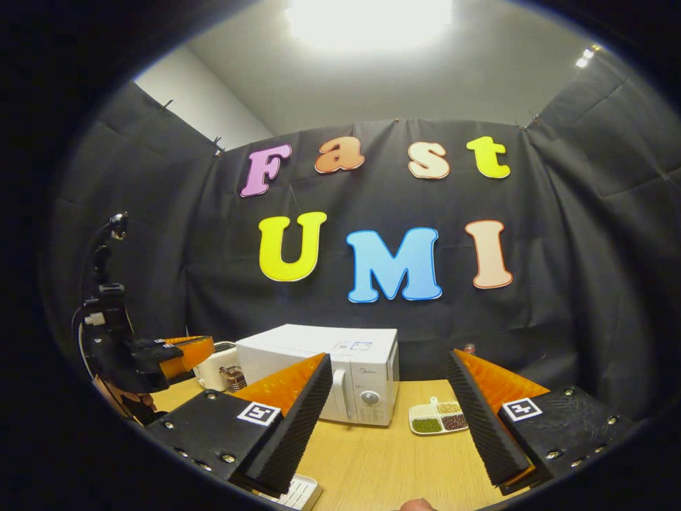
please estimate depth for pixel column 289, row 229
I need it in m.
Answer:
0.950
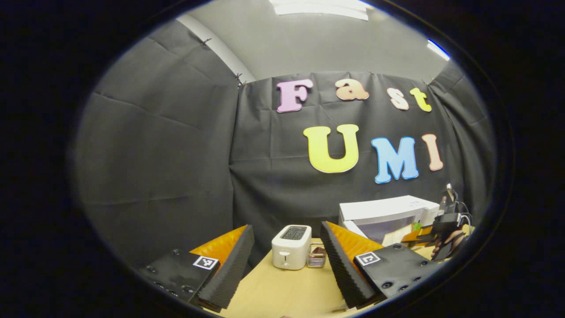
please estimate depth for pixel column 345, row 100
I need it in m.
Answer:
0.900
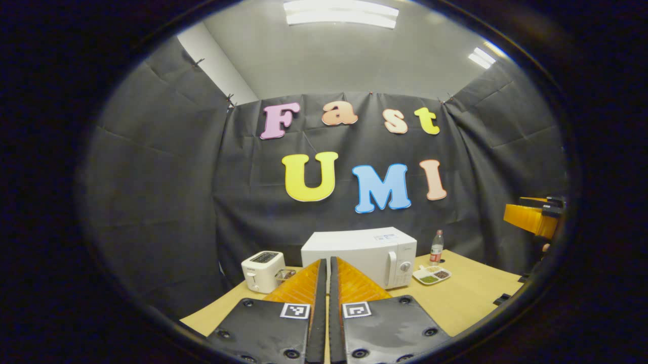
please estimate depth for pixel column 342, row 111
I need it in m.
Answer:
1.127
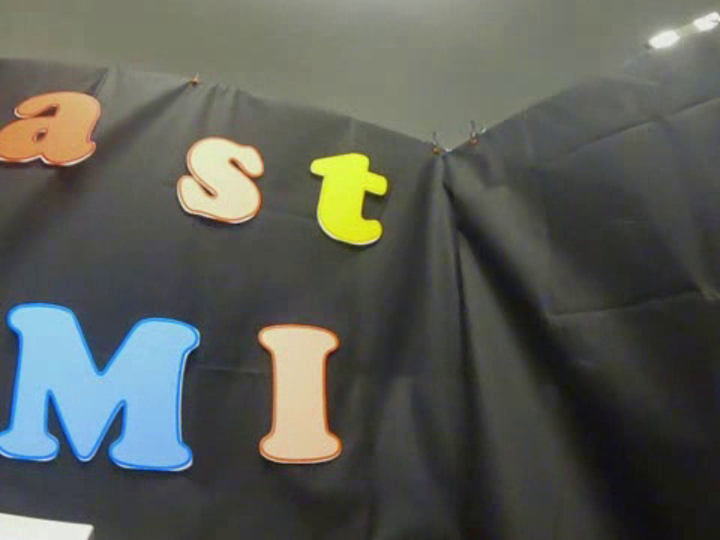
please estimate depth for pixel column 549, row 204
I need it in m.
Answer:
0.920
